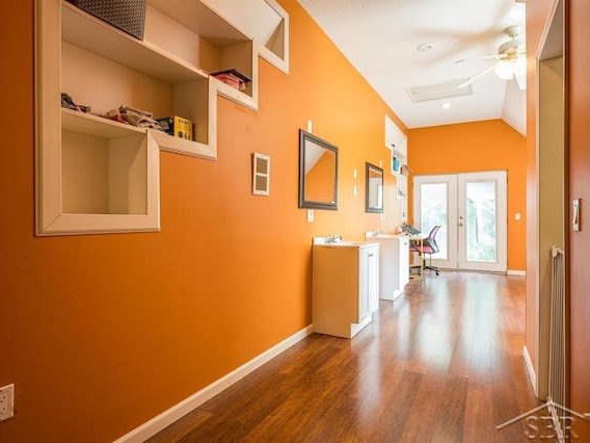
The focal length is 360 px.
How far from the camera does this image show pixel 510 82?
5.26m

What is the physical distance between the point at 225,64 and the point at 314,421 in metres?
2.40

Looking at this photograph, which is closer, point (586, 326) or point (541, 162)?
point (586, 326)

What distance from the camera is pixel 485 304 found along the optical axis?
4625mm

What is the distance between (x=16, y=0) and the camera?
1.28 meters

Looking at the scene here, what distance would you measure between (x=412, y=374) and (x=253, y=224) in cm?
156

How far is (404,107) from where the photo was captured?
256 inches

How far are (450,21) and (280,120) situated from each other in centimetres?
201

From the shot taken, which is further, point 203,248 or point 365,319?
point 365,319

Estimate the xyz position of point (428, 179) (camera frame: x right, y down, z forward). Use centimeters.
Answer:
(288, -91, 786)

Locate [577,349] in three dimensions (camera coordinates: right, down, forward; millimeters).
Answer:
(1071, 488, 1397)

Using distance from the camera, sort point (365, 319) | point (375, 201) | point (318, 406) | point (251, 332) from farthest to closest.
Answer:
point (375, 201) → point (365, 319) → point (251, 332) → point (318, 406)

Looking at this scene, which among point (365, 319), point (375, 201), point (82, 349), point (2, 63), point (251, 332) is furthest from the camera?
point (375, 201)

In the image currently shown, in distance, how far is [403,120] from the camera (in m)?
7.41

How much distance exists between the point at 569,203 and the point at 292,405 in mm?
1741

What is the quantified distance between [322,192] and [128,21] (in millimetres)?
2402

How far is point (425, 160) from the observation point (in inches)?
310

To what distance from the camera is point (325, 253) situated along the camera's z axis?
3.42m

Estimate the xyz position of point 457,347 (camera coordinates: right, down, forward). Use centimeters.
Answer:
(138, 107, 309)

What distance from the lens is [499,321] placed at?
3854 millimetres

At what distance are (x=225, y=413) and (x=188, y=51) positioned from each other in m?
2.23

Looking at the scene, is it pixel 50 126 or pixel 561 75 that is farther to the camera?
pixel 561 75

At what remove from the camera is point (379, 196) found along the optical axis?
18.8ft
